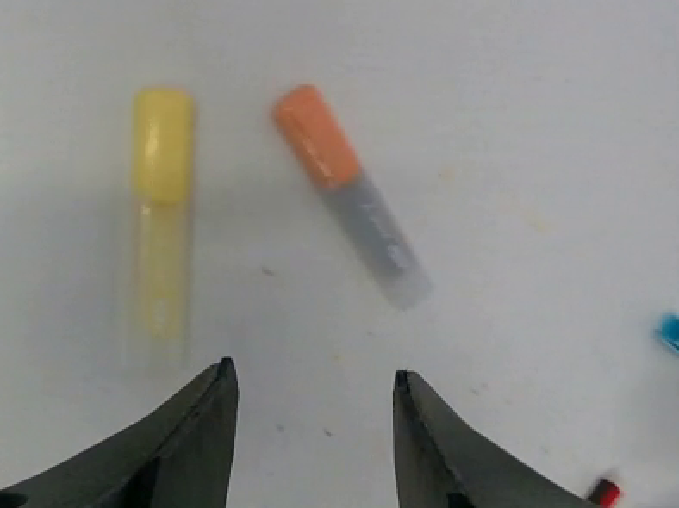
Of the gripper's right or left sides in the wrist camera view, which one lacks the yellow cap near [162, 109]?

Right.

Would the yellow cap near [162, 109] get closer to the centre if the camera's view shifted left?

Yes.

